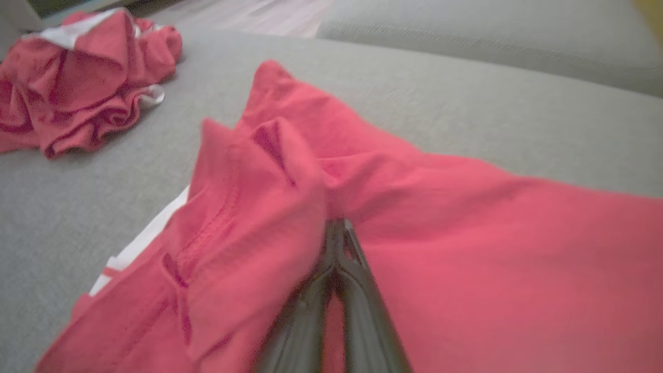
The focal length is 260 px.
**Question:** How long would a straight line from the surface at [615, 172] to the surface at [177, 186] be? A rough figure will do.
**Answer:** 247 millimetres

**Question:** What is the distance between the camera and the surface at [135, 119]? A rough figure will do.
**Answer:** 193 millimetres

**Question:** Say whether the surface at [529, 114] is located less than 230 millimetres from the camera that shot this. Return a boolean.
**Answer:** true

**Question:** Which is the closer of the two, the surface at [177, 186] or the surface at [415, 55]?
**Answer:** the surface at [177, 186]

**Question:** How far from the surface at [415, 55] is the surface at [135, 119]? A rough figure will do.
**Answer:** 253 millimetres

